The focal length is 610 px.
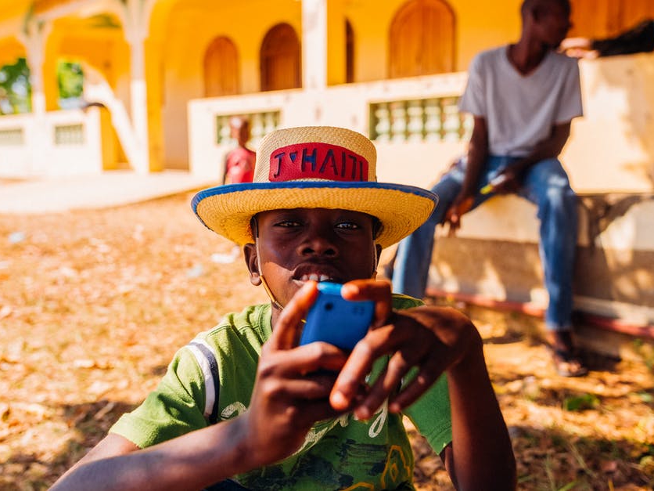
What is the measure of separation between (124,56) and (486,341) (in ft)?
47.4

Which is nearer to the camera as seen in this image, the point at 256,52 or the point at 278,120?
the point at 278,120

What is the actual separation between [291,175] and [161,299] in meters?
3.73

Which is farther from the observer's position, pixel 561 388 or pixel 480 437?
pixel 561 388

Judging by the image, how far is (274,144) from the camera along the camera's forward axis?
1566mm

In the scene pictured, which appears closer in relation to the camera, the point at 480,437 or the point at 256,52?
the point at 480,437

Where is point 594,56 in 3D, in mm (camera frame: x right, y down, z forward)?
(2587, -1822, 5953)

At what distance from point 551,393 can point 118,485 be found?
2.67 metres

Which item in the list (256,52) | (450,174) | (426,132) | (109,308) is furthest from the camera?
(256,52)

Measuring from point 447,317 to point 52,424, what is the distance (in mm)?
2574

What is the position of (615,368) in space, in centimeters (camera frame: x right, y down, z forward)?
(171, 73, 366)

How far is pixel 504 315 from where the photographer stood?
4.24 metres

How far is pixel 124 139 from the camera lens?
14590 millimetres

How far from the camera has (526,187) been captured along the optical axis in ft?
12.6

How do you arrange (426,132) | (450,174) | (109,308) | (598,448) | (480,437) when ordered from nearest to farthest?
(480,437) → (598,448) → (450,174) → (109,308) → (426,132)

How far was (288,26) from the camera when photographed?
12.0 m

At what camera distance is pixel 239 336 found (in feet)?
5.02

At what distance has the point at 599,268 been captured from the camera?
12.7ft

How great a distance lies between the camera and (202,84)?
1375 centimetres

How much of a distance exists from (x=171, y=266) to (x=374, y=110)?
3.03 m

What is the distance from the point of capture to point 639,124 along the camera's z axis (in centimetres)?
522

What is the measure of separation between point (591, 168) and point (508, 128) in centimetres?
208

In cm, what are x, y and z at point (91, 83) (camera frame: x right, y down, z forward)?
(-647, -445, 1665)
